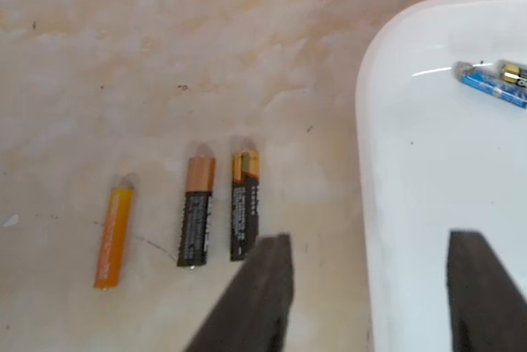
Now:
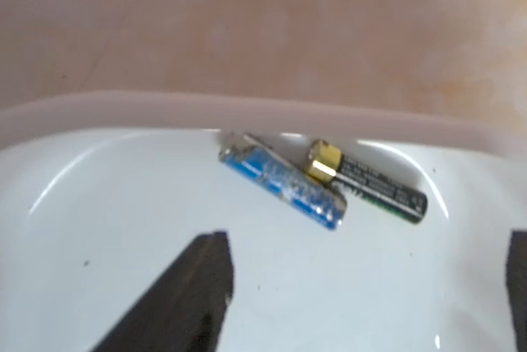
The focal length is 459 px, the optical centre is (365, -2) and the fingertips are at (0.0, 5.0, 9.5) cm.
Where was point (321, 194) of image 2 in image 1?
[515, 87]
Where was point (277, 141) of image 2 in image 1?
[483, 68]
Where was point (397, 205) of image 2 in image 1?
out of view
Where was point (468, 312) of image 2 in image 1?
out of view
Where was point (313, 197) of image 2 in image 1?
[510, 90]
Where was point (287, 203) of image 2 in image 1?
[497, 97]
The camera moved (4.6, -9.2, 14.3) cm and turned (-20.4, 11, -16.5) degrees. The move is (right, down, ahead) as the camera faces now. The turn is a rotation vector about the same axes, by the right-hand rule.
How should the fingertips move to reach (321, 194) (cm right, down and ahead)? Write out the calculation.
In image 1: (515, 87)
Lens distortion: small
Without the rotation = (515, 87) rotated by (20.4, -11, 16.5) degrees = (414, -52)
Shift in y = -52 − 194 = -246 px
Pixels from centre = -52 − (-2) = -50 px
Depth = (focal length × move down − pixels from centre × move ahead) ÷ shift = (459 × (-9.2) − (-50) × 14.3) ÷ (-246) = (-4222.8 − (-715)) ÷ (-246) = -3507.8 ÷ (-246) = 14.3 cm
Right of the camera ≈ -1.4 cm
Down from the camera ≈ 5.7 cm
From the fingertips = (right, down, depth) − fingertips = (-1.4, 5.7, 14.3) − (0.0, 5.0, 9.5) = (-1.4, 0.7, 4.8) cm
Between the fingers? no
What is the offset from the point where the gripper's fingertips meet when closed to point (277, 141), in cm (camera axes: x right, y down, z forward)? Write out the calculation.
In image 1: (483, 68)
Lens distortion: small
Without the rotation = (483, 68) rotated by (20.4, -11, 16.5) degrees = (392, -78)
Shift in y = -78 − 141 = -219 px
Pixels from centre = -78 − (-2) = -76 px
Depth = (focal length × move down − pixels from centre × move ahead) ÷ shift = (459 × (-9.2) − (-76) × 14.3) ÷ (-219) = (-4222.8 − (-1086.8)) ÷ (-219) = -3136 ÷ (-219) = 14.3 cm
Right of the camera ≈ -2.8 cm
Down from the camera ≈ 4.2 cm
From the fingertips = (right, down, depth) − fingertips = (-2.8, 4.2, 14.3) − (0.0, 5.0, 9.5) = (-2.8, -0.8, 4.8) cm
Between the fingers? no
